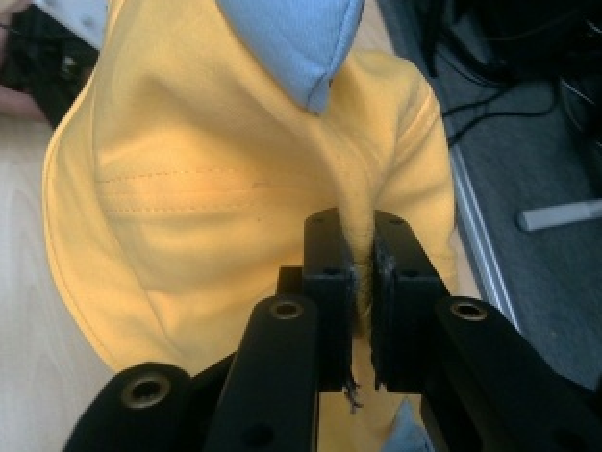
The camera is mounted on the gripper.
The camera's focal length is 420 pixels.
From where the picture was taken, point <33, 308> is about 36 cm away.
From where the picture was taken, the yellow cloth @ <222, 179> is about 13 cm away.
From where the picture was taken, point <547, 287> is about 139 cm away.
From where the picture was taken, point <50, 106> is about 35 cm away.
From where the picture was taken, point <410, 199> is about 15 cm away.
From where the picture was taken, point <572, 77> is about 170 cm away.
